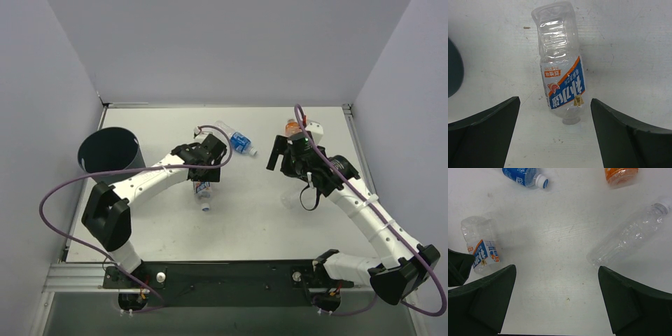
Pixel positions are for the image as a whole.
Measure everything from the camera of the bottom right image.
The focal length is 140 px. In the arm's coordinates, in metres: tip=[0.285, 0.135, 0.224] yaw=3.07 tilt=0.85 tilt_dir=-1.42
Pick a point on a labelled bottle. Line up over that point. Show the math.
Labelled bottle: at (481, 250)
Going straight down, the gripper lands at: (578, 255)
Gap right in the picture ≈ -0.250 m
Gap up in the picture ≈ 0.013 m
Picture right, in the arm's axes = (cos(yaw), sin(yaw)) = (cos(3.07), sin(3.07)) = (-0.997, 0.072)
Picture up, in the arm's axes = (-sin(yaw), cos(yaw)) = (-0.072, -0.997)
Move = gap right · picture right + gap up · picture up = -0.250 · (-0.997, 0.072) + 0.013 · (-0.072, -0.997) = (0.248, -0.031) m
Target = tip + move = (0.285, 0.135) + (0.248, -0.031) = (0.533, 0.104) m
Distance to move = √(0.248² + (-0.031)²) = 0.250 m
Lined up already (within 0.02 m)? 0.250 ≥ 0.02, so no
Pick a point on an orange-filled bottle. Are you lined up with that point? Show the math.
Orange-filled bottle: at (621, 175)
Going straight down, the gripper lands at: (578, 255)
Gap right in the picture ≈ 0.096 m
Gap up in the picture ≈ 0.173 m
Picture right, in the arm's axes = (cos(yaw), sin(yaw)) = (cos(3.07), sin(3.07)) = (-0.997, 0.072)
Picture up, in the arm's axes = (-sin(yaw), cos(yaw)) = (-0.072, -0.997)
Move = gap right · picture right + gap up · picture up = 0.096 · (-0.997, 0.072) + 0.173 · (-0.072, -0.997) = (-0.108, -0.166) m
Target = tip + move = (0.285, 0.135) + (-0.108, -0.166) = (0.177, -0.031) m
Distance to move = √((-0.108)² + (-0.166)²) = 0.198 m
Lined up (within 0.02 m)? 0.198 ≥ 0.02, so no
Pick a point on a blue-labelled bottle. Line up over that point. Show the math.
Blue-labelled bottle: at (523, 175)
Going straight down, the gripper lands at: (578, 255)
Gap right in the picture ≈ -0.127 m
Gap up in the picture ≈ 0.195 m
Picture right, in the arm's axes = (cos(yaw), sin(yaw)) = (cos(3.07), sin(3.07)) = (-0.997, 0.072)
Picture up, in the arm's axes = (-sin(yaw), cos(yaw)) = (-0.072, -0.997)
Move = gap right · picture right + gap up · picture up = -0.127 · (-0.997, 0.072) + 0.195 · (-0.072, -0.997) = (0.113, -0.204) m
Target = tip + move = (0.285, 0.135) + (0.113, -0.204) = (0.398, -0.069) m
Distance to move = √(0.113² + (-0.204)²) = 0.233 m
Lined up already (within 0.02 m)? 0.233 ≥ 0.02, so no
